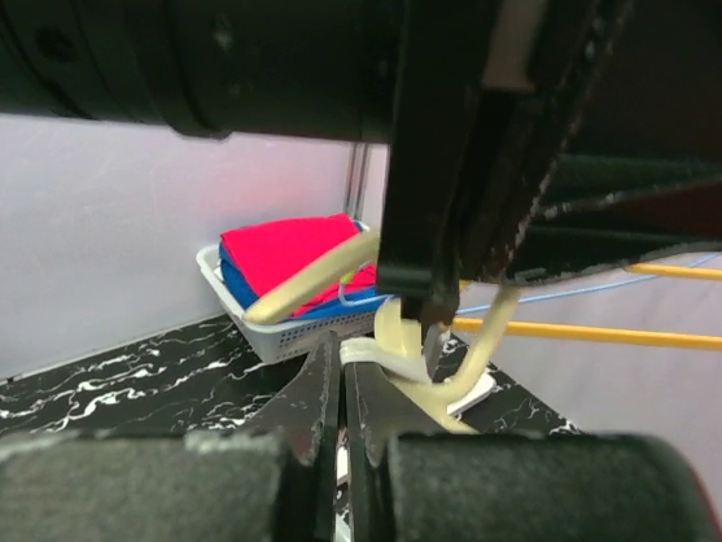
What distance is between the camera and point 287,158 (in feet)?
2.952

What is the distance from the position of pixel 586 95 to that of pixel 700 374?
69.3cm

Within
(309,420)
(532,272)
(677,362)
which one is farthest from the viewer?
(677,362)

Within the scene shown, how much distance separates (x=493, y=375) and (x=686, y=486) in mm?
866

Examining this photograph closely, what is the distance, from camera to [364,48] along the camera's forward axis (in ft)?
0.246

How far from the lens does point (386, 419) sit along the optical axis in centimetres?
8.4

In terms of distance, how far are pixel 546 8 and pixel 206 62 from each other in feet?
0.163

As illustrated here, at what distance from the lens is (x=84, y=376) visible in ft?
2.397

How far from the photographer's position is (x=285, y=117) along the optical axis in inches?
3.49

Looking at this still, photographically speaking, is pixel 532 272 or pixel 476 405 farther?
pixel 476 405

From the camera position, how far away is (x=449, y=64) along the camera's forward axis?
65 millimetres

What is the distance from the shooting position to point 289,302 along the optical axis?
0.436 ft

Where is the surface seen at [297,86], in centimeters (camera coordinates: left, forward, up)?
(1.0, 8.1, 3.0)

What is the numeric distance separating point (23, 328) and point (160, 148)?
0.338 meters

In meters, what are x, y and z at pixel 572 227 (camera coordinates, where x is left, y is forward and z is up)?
(-0.048, 0.116, 0.010)

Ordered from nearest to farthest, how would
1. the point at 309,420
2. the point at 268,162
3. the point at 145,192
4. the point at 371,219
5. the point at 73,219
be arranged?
the point at 309,420
the point at 73,219
the point at 145,192
the point at 268,162
the point at 371,219

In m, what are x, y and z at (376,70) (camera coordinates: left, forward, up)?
(-0.002, 0.078, 0.031)

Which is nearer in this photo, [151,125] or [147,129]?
[151,125]

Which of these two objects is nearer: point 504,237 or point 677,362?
point 504,237

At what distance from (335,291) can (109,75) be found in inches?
28.89

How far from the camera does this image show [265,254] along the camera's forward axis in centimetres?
84.2

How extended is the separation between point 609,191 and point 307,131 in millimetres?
58

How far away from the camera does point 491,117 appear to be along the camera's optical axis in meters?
0.080
